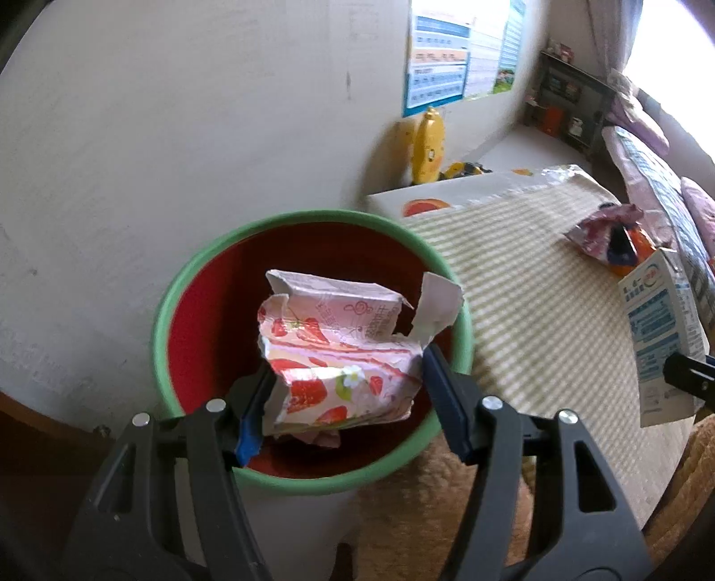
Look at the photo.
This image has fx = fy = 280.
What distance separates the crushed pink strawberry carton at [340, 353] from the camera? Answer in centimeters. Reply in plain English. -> The crushed pink strawberry carton at [340, 353] lies at roughly 9.8 cm from the camera.
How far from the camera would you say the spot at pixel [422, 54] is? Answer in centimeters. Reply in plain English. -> In camera coordinates, the spot at pixel [422, 54] has a depth of 49.7 cm.
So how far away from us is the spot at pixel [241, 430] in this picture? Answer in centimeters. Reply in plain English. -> Relative to the camera, the spot at pixel [241, 430] sits at a depth of 6.6 cm.
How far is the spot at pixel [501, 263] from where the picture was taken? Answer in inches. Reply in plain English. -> Looking through the camera, the spot at pixel [501, 263] is about 10.3 in away.
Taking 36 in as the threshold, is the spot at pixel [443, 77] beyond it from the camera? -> No
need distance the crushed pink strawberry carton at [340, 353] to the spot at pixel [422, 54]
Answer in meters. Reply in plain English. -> Going straight from the crushed pink strawberry carton at [340, 353] to the spot at pixel [422, 54] covers 0.729 m.
